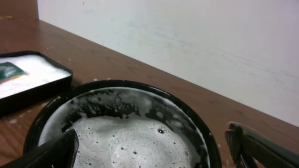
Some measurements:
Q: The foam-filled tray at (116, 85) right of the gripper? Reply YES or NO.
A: NO
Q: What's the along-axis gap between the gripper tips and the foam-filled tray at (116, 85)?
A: 33.2 cm
